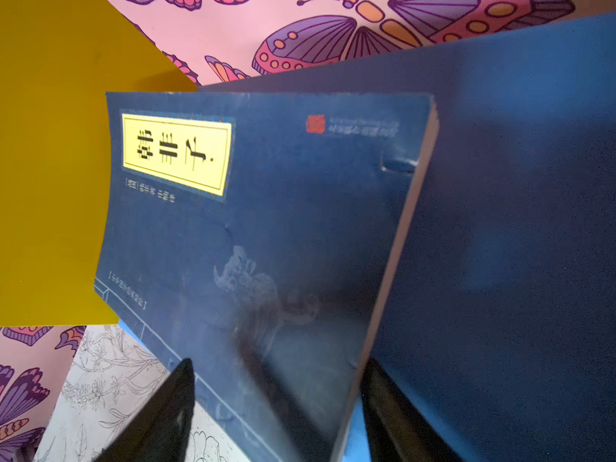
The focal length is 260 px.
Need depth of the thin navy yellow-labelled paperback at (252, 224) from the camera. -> 10.9 cm.
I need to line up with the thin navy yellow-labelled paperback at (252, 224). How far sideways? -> Left: 0.8 cm.
